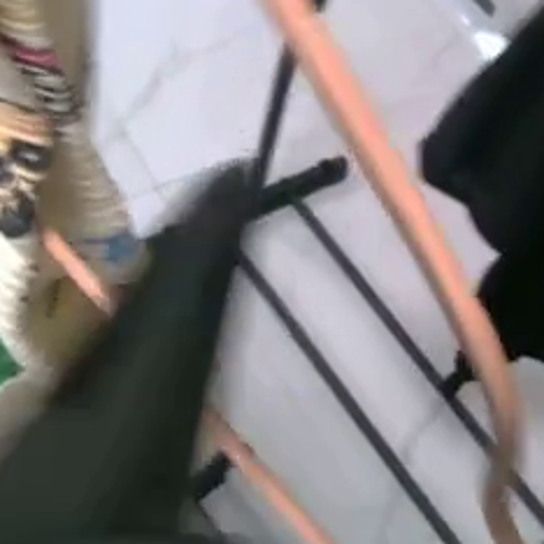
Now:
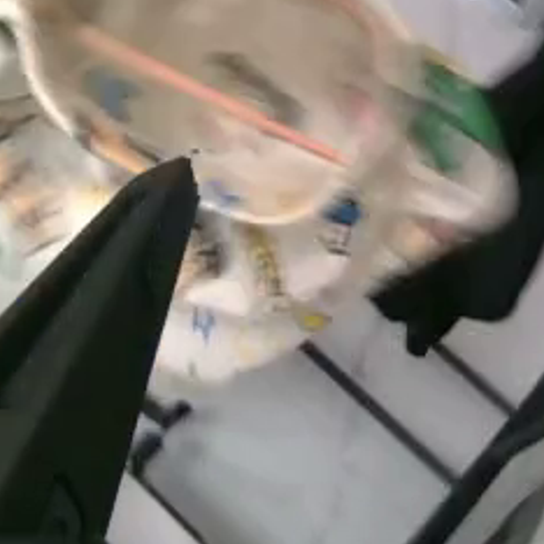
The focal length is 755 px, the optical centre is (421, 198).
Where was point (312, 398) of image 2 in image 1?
[359, 467]
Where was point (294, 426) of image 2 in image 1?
[336, 491]
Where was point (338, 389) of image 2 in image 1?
[385, 464]
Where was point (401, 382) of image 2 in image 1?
[447, 472]
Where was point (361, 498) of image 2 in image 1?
out of view
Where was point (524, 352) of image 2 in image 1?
out of view
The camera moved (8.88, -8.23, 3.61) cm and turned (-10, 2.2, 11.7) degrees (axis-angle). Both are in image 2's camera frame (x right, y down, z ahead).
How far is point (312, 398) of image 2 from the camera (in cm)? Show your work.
In image 1: (359, 467)
Lens distortion: small
Corrected for the turn = (359, 467) rotated by (10, -2.2, -11.7) degrees = (374, 337)
Disparity in x = 374 - 312 = 62 px
Pixels from centre = 374 - 421 = -47 px
Depth = (focal length × move right - pixels from centre × move ahead) / disparity = (755 × 8.88 - (-47) × 3.61) / 62 = (6704.4 - (-169.67)) / 62 = 6874.07 / 62 = 110.9 cm
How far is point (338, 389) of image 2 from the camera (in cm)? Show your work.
In image 1: (385, 464)
Lens distortion: small
Corrected for the turn = (385, 464) rotated by (10, -2.2, -11.7) degrees = (398, 329)
Disparity in x = 398 - 338 = 60 px
Pixels from centre = 398 - 421 = -23 px
Depth = (focal length × move right - pixels from centre × move ahead) / disparity = (755 × 8.88 - (-23) × 3.61) / 60 = (6704.4 - (-83.03)) / 60 = 6787.43 / 60 = 113.1 cm
